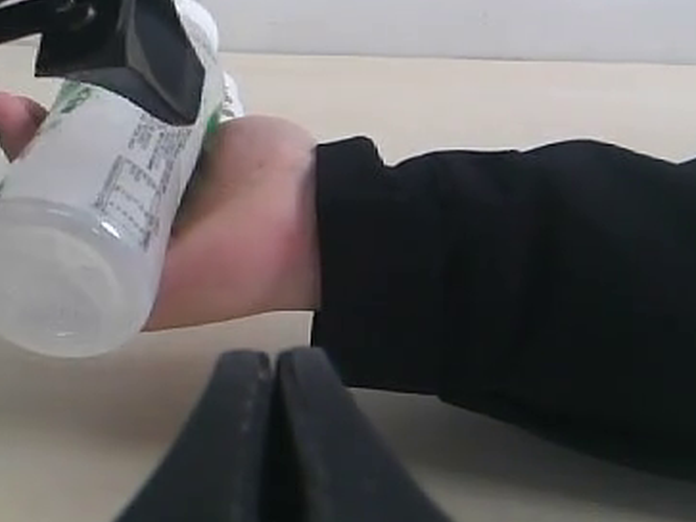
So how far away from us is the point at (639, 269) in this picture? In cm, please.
~30.8 centimetres
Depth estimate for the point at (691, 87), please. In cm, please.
~66.9 centimetres
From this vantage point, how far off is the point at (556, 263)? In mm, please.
~312 millimetres
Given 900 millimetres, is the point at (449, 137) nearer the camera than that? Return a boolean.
True
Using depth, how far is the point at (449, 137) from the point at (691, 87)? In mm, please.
~192 millimetres
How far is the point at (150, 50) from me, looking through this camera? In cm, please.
~24.4 centimetres
